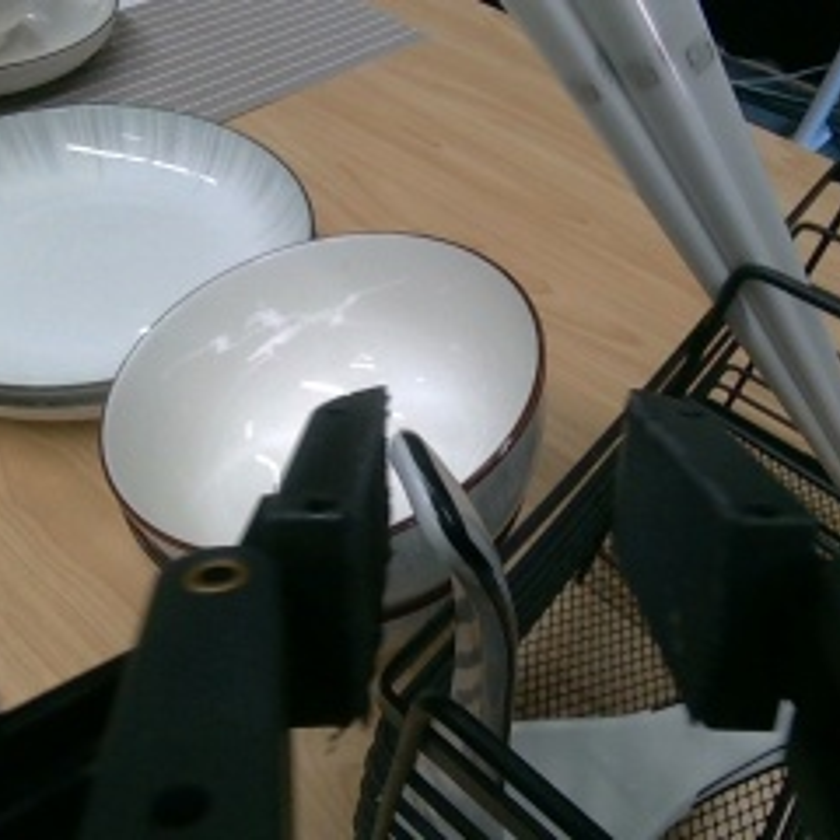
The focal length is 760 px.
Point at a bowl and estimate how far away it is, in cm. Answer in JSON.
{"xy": [351, 313], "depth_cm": 23.1}
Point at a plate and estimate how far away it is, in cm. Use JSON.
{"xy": [19, 243], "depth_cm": 32.5}
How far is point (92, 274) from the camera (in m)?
0.320
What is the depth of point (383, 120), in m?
0.451
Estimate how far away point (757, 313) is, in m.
0.155
